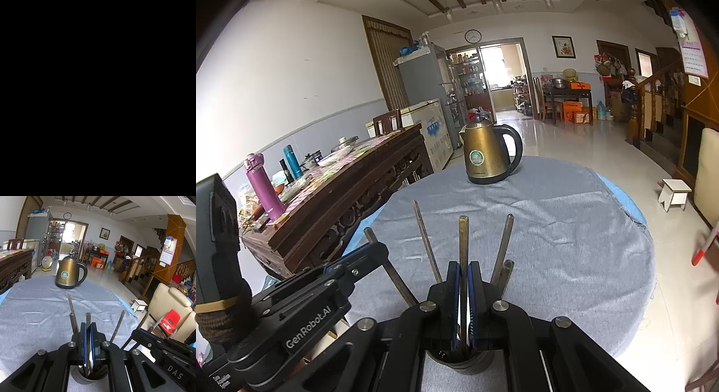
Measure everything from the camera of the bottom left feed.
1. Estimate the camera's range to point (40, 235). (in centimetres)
203.2
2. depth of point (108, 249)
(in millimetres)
4566
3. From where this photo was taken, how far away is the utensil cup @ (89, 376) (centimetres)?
16.6
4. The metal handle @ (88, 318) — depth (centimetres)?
12.5
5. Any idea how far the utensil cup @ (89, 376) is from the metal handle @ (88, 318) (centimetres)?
16.8
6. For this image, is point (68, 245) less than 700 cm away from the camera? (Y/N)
Y
